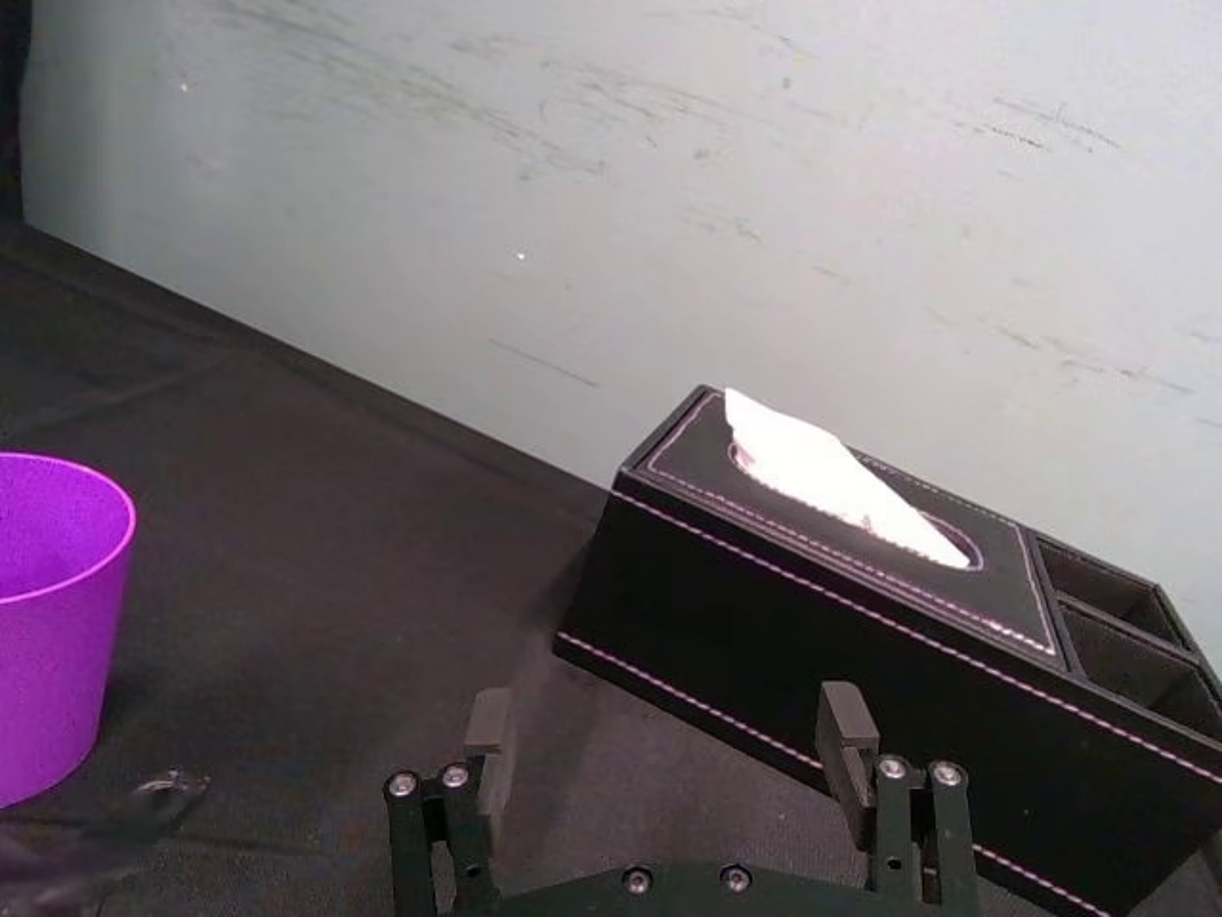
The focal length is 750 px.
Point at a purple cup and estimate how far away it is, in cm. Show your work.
Location: (65, 516)
Endpoints: (67, 463), (67, 774)
Apparent span = 774 - 463 = 311 px
Physical span ~ 8.9 cm
Depth = focal length * physical span / apparent span = 750 * 8.9 / 311 = 21.5 cm
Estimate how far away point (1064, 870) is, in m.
0.28
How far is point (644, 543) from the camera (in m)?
0.29
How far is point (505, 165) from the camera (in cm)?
67.3
